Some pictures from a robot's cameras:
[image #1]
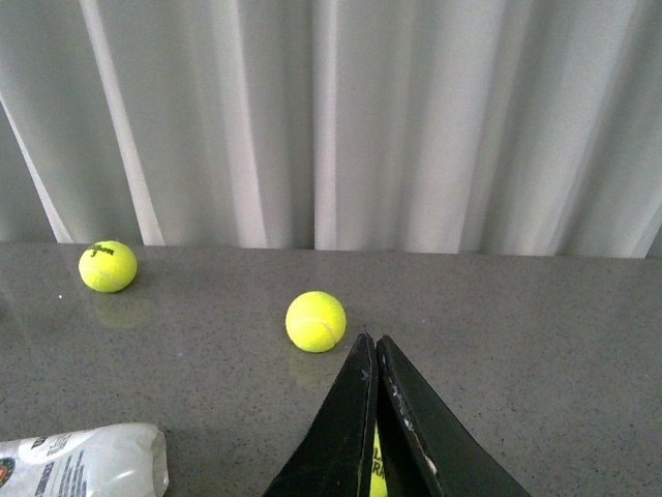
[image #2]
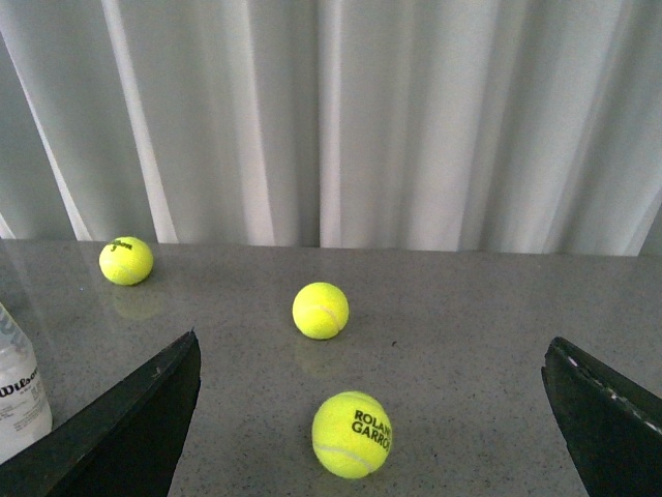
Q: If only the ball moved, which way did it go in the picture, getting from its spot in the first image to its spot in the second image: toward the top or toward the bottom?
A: Toward the bottom
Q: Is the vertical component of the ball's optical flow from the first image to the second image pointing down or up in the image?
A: Down
